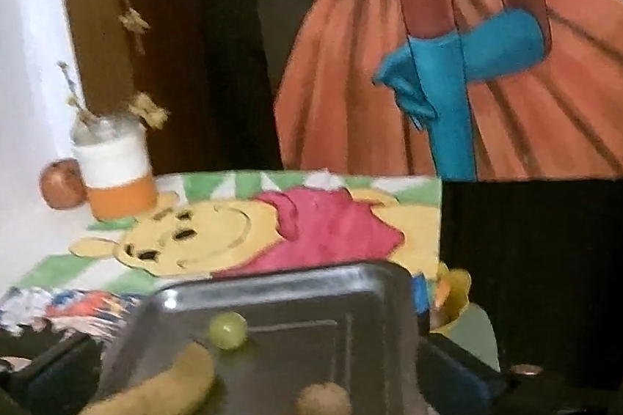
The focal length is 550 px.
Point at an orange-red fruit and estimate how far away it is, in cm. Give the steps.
Pixel: (62, 182)
Edge pixels: (53, 161), (69, 209)
Apparent size = √((69 − 53)² + (209 − 161)²) = 51 px
True size ≈ 6.3 cm
Distance = focal length × true size / apparent size = 550 × 6.3 / 51 = 67.9 cm
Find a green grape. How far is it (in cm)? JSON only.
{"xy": [227, 328], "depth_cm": 35.2}
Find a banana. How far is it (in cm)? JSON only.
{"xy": [158, 408], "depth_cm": 28.6}
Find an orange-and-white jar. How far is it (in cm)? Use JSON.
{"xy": [117, 173], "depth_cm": 57.8}
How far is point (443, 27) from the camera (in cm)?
70.9
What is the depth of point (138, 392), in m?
0.288
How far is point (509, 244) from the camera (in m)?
0.810
